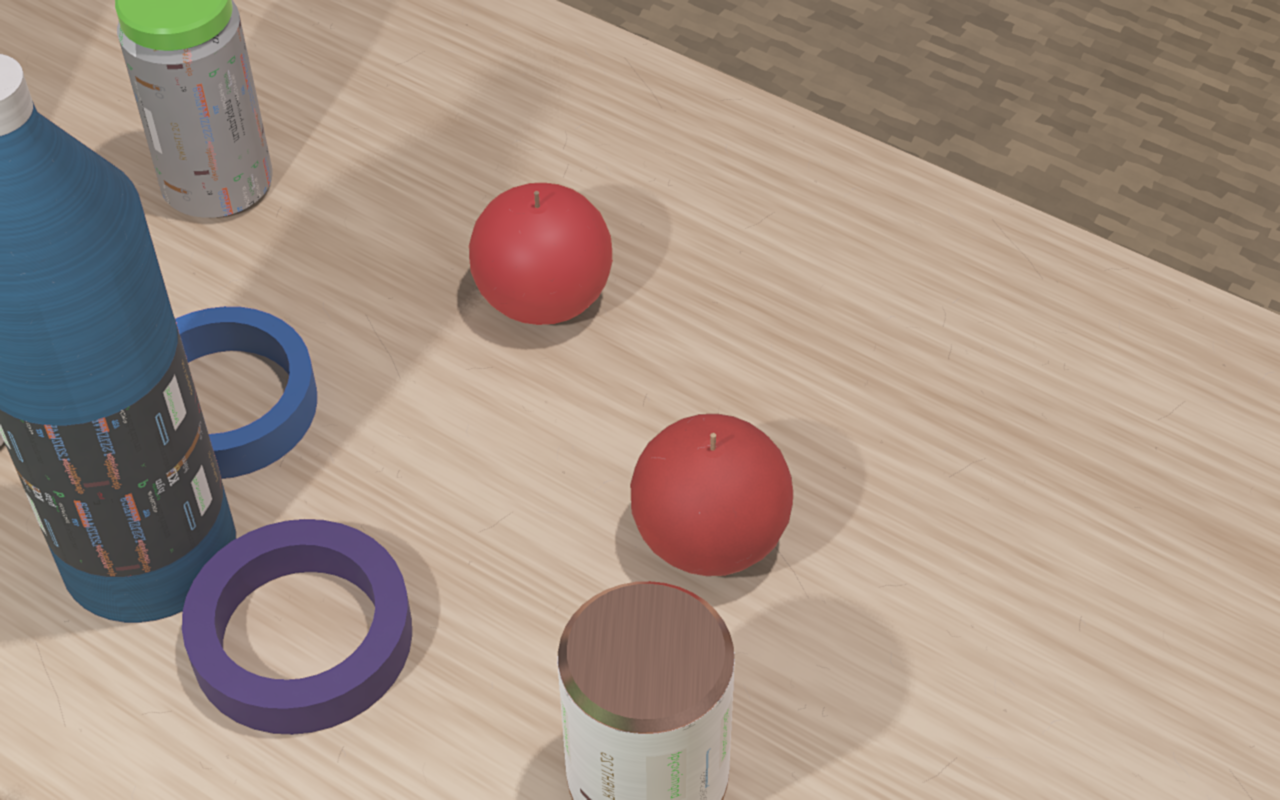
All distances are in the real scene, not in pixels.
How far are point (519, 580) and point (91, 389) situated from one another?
24.4 cm

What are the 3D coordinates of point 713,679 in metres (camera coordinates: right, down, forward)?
(0.030, 0.115, 0.816)

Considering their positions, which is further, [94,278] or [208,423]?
[208,423]

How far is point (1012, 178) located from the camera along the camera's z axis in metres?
2.286

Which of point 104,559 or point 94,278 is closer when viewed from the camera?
point 94,278

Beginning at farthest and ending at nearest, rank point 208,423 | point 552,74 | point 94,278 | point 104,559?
point 552,74 > point 208,423 > point 104,559 > point 94,278

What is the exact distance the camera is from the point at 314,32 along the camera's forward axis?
124.2cm

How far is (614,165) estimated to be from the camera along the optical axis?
116.4 centimetres

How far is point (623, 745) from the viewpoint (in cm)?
81.6

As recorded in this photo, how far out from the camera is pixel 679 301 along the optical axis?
43.15 inches

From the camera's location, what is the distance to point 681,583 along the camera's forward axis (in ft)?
3.209

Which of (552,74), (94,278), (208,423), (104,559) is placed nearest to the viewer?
(94,278)

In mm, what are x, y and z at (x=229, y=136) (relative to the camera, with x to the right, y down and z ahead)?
(-226, -145, 1093)

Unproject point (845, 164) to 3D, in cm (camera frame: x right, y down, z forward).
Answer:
(12.0, -13.8, 116.3)

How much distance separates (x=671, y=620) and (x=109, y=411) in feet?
0.840

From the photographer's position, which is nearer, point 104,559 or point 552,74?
point 104,559

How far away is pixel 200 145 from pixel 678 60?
11.98 inches

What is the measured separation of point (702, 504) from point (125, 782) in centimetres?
29.5

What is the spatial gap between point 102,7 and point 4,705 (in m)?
0.509

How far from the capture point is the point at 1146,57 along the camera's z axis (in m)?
2.415

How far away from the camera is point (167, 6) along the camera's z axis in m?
1.042

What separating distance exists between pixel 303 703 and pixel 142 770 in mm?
82

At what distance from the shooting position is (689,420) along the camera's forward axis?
0.957 metres
